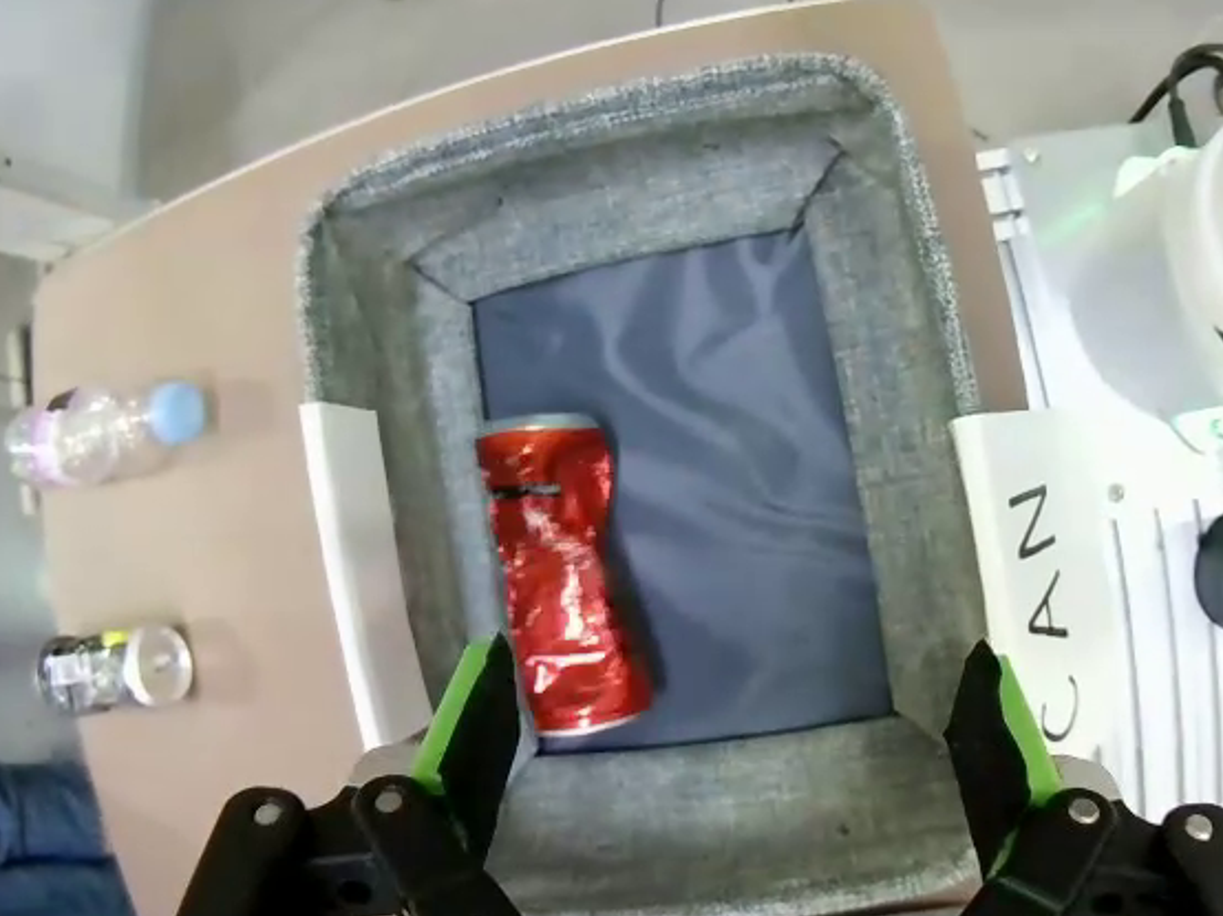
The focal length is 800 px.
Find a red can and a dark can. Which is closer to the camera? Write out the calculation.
Red can: at (555, 574), depth ≈ 31.0 cm
Dark can: at (113, 669), depth ≈ 35.9 cm
Comparison: 31.0 < 35.9
Closer: red can
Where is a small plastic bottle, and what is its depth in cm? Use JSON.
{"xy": [102, 431], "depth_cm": 37.0}
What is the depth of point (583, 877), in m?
0.288
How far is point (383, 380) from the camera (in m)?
0.318
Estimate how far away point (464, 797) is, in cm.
11.4
